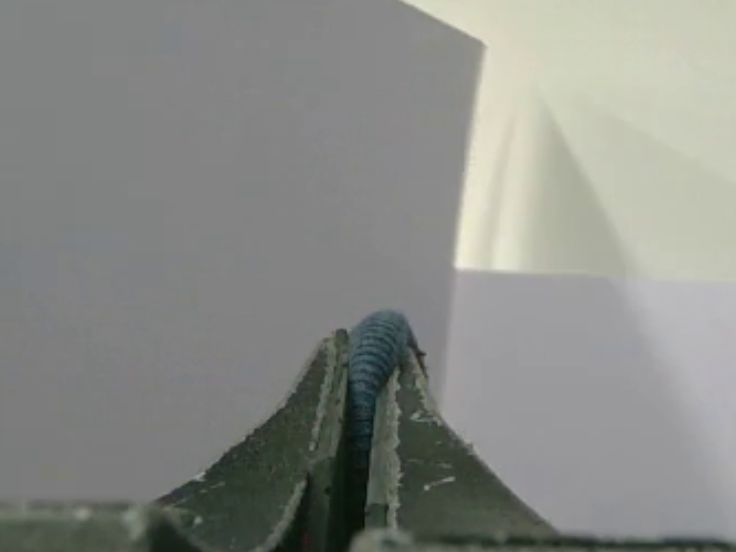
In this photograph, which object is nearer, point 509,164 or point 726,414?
point 726,414

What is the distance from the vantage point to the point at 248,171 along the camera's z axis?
0.820 meters

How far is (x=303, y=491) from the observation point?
8.4 cm

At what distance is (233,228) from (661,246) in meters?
0.420

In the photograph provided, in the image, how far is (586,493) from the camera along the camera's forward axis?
0.857m

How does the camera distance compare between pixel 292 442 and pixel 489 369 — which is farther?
pixel 489 369

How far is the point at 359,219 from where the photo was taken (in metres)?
0.915

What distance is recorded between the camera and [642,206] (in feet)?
2.851

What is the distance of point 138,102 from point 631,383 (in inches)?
20.80

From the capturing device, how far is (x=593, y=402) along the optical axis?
86.8 cm

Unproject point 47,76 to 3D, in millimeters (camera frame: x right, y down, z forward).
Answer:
(-253, -158, 690)

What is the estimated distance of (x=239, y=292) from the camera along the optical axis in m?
0.847

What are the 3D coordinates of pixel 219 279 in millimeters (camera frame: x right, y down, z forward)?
(-140, 3, 830)

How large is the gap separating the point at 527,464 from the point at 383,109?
0.405 m

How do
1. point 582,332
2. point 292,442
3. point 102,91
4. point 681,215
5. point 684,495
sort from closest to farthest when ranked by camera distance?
point 292,442, point 102,91, point 684,495, point 681,215, point 582,332

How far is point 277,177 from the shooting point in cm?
84.2

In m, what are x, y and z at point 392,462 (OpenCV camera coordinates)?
(0.003, 0.020, 0.092)

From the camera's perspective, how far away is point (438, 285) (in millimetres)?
1005

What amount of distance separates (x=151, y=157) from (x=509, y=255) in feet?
1.399

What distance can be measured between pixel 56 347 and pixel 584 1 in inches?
26.27

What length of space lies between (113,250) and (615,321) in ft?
1.598

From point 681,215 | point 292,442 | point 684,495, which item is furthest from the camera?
point 681,215

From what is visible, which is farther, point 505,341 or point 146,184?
point 505,341
